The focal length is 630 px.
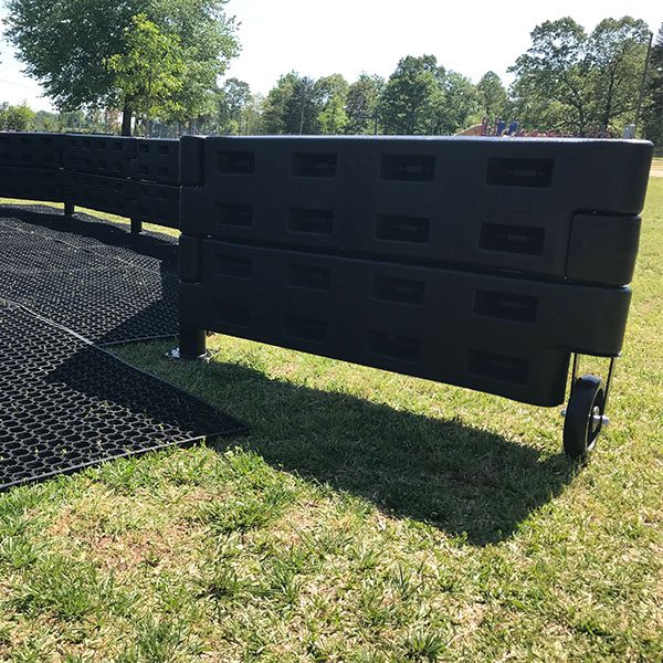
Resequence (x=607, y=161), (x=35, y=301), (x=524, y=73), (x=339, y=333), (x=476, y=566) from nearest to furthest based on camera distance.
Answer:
(x=476, y=566)
(x=607, y=161)
(x=339, y=333)
(x=35, y=301)
(x=524, y=73)

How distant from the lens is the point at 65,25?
105ft

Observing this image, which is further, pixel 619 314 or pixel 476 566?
pixel 619 314

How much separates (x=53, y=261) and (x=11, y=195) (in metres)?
5.01

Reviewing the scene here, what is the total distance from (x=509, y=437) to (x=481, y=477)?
603mm

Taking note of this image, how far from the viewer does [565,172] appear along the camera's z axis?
298cm

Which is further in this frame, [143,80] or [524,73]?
[524,73]

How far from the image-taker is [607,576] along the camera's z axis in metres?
2.32

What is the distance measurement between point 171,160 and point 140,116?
29298 mm

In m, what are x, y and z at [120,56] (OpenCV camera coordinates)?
(-9.63, -12.57, 28.88)

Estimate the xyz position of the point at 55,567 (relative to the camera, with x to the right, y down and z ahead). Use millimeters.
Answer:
(-956, 818, 2188)

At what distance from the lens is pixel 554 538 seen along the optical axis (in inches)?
100

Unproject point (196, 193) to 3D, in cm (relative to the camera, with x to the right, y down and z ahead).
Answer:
(-92, -93, 427)

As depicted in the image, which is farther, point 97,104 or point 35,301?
point 97,104

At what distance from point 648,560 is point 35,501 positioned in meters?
2.44

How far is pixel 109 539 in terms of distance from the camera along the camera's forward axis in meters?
2.41

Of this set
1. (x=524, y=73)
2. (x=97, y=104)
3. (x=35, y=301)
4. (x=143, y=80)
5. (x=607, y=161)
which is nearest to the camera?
(x=607, y=161)

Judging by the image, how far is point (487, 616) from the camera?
2.08 m

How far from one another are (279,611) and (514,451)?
1.73 meters

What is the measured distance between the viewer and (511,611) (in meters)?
2.12

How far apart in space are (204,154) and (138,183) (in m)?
5.83

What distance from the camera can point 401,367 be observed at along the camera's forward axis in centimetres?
362

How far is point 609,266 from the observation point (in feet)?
9.76
